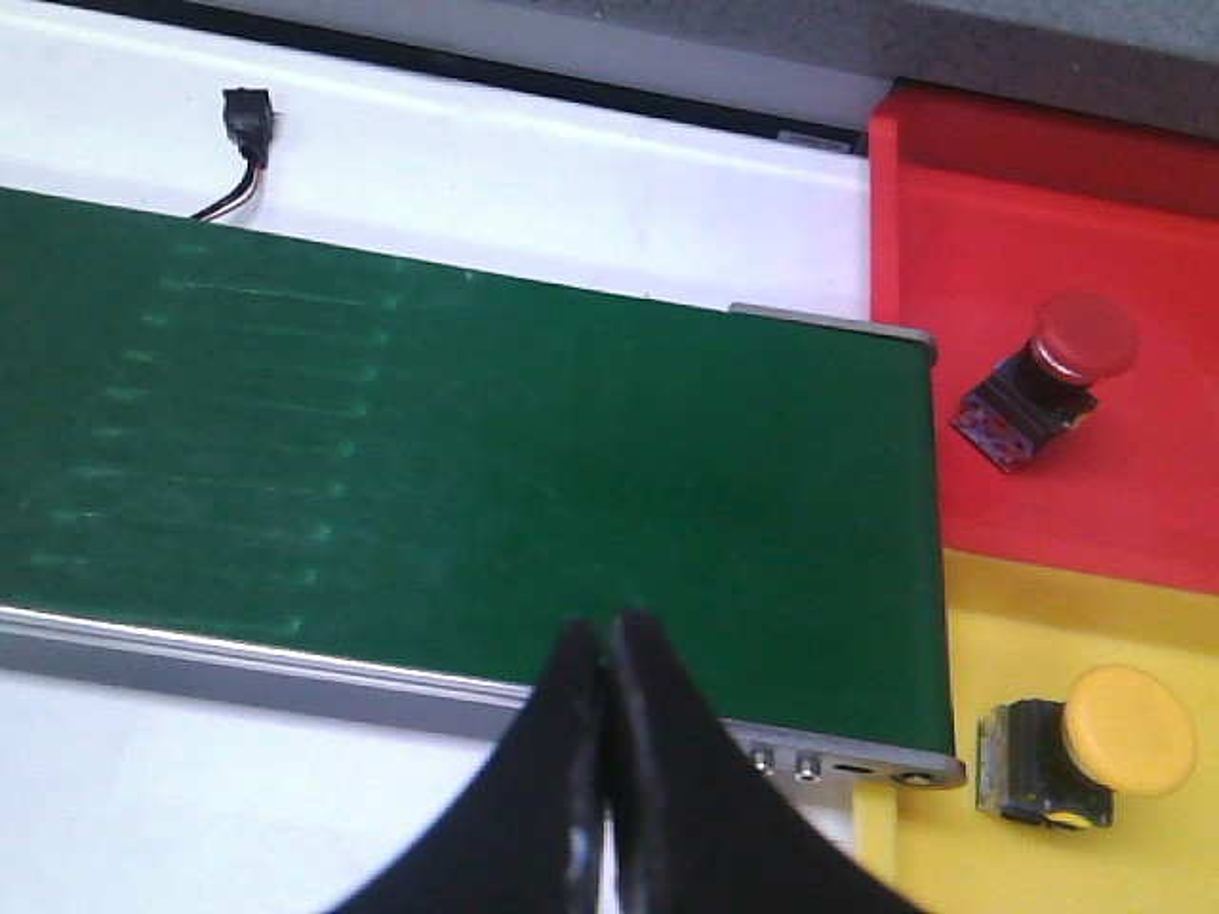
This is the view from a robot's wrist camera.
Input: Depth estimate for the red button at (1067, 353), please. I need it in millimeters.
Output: 346 millimeters
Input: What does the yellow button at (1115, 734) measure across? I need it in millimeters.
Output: 38 millimeters
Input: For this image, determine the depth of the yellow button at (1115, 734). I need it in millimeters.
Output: 274 millimeters
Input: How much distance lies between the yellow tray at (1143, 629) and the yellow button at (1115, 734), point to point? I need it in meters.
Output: 0.110 meters
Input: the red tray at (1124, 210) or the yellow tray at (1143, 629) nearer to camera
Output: The yellow tray
